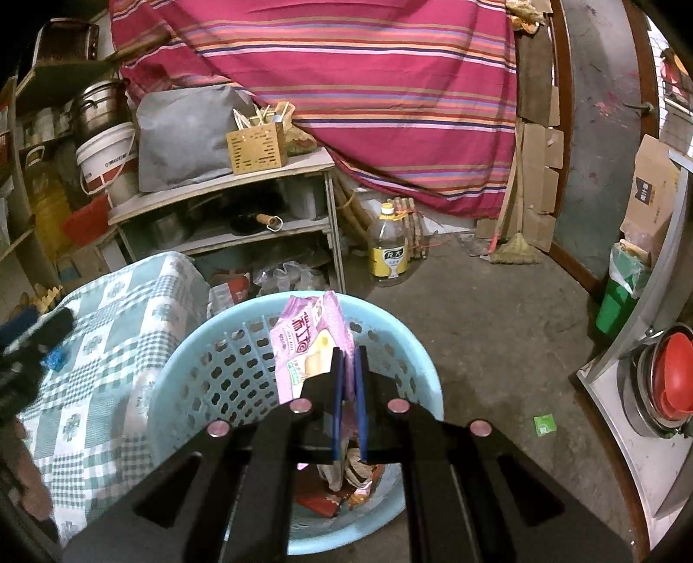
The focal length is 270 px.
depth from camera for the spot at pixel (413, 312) 97.8 cm
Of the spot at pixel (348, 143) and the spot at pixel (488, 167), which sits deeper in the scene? The spot at pixel (488, 167)
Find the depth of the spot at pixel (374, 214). 117.8 cm
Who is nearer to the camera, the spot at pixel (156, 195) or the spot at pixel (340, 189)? The spot at pixel (156, 195)
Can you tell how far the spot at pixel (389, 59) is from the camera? 76.2 cm
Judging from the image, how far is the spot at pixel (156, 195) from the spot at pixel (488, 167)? 144.1 cm
